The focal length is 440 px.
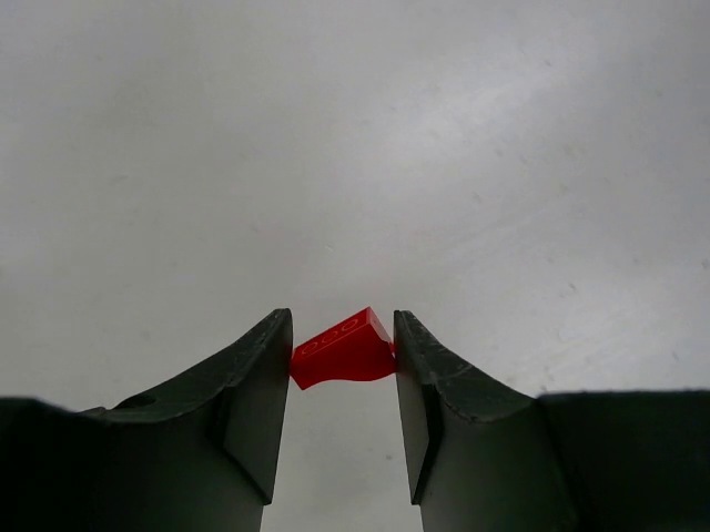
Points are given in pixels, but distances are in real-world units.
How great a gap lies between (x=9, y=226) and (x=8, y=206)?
0.037 feet

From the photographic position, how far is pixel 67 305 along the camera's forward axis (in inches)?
9.76

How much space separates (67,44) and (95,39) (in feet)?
0.054

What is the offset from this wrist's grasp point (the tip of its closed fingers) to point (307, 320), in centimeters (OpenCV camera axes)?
(-2.2, 1.1, 9.1)

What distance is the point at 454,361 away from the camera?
9.6cm

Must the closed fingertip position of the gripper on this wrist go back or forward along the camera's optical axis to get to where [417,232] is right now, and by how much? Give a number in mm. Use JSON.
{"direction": "forward", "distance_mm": 82}

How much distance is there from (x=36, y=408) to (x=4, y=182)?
277mm

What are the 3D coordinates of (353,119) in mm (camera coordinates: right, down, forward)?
(-3, -80, 228)

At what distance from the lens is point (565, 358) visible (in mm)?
234

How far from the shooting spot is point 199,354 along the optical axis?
0.807 ft

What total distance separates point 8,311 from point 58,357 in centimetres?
3.9

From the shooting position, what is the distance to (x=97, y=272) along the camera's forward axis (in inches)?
9.64

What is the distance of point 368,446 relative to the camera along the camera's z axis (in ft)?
0.805

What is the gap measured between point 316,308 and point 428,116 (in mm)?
118

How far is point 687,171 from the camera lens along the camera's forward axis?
220 mm

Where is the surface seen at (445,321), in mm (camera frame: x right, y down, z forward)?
(47, 27, 236)

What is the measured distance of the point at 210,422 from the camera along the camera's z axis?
6.6 centimetres

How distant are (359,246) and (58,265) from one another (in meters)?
0.173

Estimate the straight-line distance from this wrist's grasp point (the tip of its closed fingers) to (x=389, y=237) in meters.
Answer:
0.093

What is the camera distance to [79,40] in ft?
0.762

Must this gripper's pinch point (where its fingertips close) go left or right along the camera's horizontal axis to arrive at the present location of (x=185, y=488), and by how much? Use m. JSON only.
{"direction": "left", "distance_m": 0.019}

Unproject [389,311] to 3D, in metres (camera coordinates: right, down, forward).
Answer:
(0.017, 0.022, 0.237)
